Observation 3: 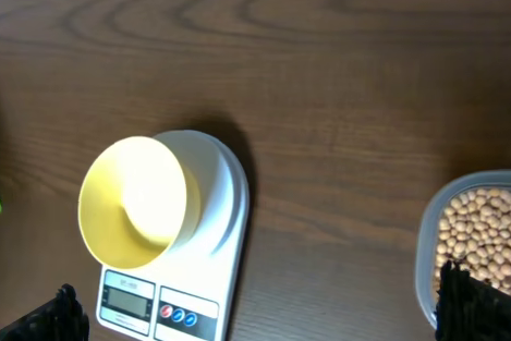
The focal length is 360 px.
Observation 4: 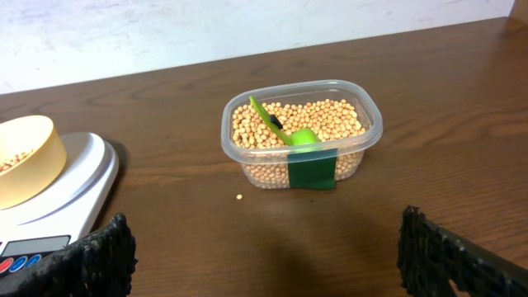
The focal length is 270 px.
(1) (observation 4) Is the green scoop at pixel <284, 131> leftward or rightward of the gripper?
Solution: right
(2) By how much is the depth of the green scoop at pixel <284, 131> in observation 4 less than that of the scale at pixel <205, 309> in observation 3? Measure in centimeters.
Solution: 5.1
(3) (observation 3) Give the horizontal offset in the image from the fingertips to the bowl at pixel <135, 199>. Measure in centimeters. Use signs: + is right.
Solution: -11.6
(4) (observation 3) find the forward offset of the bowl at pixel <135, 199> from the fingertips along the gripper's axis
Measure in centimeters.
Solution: 24.3
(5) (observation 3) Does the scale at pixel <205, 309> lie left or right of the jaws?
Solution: left
